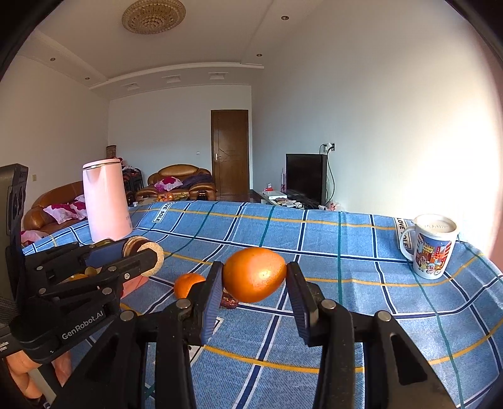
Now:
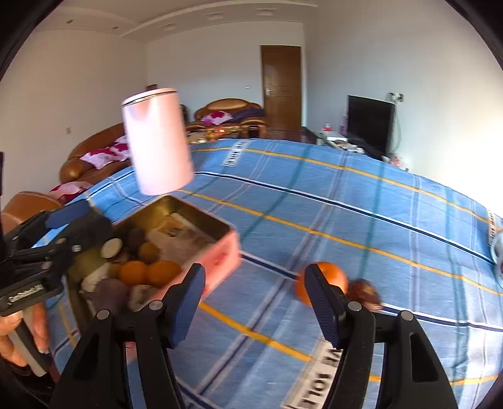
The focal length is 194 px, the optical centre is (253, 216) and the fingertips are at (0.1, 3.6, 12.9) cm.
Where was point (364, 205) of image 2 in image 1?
[251, 241]
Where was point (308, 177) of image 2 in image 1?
[210, 226]
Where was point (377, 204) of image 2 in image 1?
[263, 239]
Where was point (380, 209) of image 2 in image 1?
[266, 242]
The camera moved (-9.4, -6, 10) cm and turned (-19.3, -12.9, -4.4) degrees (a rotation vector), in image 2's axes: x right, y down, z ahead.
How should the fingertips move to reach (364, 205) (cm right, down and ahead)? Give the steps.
Match in image 1: (251, 241)
Lens distortion: too large to triangulate
Depth by eye ≈ 27.9 cm
Right of the camera ≈ 18.0 cm
Down from the camera ≈ -1.8 cm
Offset = (right, down, depth) − fingertips = (18.0, -1.8, 27.9) − (0.1, 3.6, 12.9) = (17.9, -5.4, 15.0) cm
Between the fingers? no
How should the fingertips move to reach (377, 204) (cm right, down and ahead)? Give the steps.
Match in image 1: (263, 239)
Lens distortion: too large to triangulate
Depth by eye ≈ 27.2 cm
Right of the camera ≈ 20.3 cm
Down from the camera ≈ -2.0 cm
Offset = (right, down, depth) − fingertips = (20.3, -2.0, 27.2) − (0.1, 3.6, 12.9) = (20.2, -5.6, 14.3) cm
Between the fingers? no
